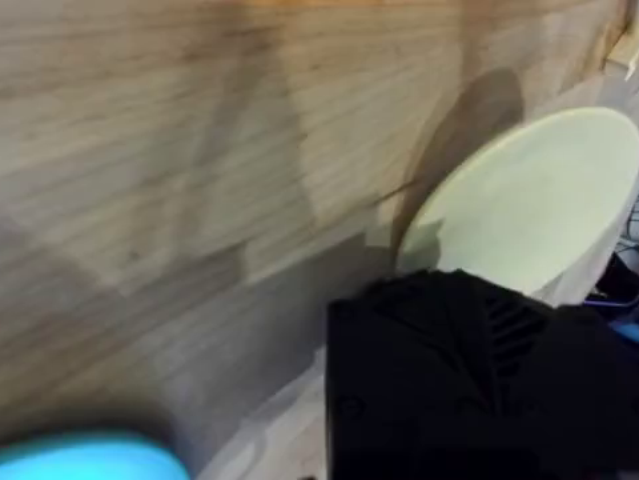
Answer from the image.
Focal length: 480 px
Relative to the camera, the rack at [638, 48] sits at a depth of 302 millimeters.
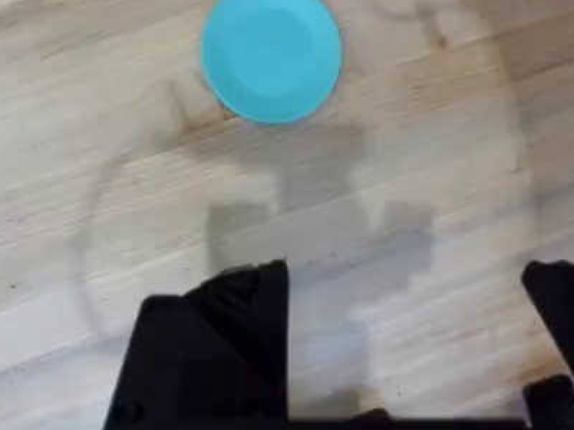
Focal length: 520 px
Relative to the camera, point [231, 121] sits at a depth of 445 millimeters.
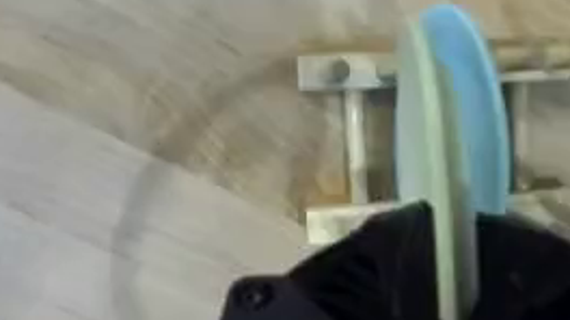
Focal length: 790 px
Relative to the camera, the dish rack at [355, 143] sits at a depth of 356 millimeters.
